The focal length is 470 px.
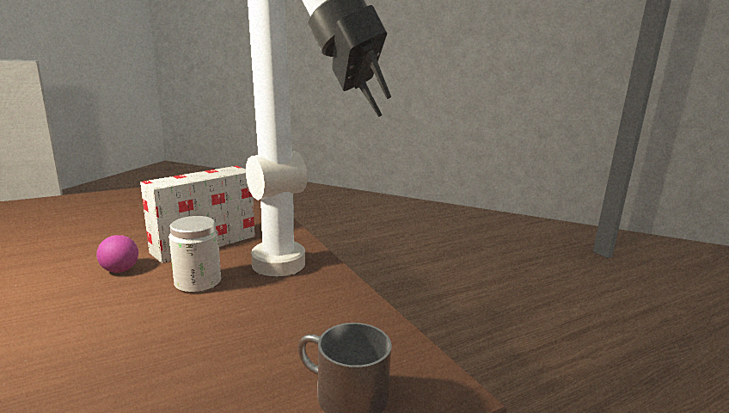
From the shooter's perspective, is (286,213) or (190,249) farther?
(286,213)

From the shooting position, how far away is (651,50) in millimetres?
2258

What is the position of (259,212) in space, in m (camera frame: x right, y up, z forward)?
(-0.261, -0.016, 1.176)

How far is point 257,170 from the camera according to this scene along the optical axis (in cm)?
81.0

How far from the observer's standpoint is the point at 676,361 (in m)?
1.755

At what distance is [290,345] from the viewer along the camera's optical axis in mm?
674

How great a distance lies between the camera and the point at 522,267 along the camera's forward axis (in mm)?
2462

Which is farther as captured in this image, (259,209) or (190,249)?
(259,209)

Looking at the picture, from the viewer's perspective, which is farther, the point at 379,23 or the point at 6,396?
the point at 6,396

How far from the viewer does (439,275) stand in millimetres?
2337

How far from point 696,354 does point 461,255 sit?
1.103 metres

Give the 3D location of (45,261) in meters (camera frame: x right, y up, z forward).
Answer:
(-0.600, -0.103, 0.891)

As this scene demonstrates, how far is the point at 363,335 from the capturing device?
599mm

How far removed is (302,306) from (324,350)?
0.200m

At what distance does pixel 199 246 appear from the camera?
77.3 cm

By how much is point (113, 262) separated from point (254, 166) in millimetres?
297

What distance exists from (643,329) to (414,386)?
68.86 inches
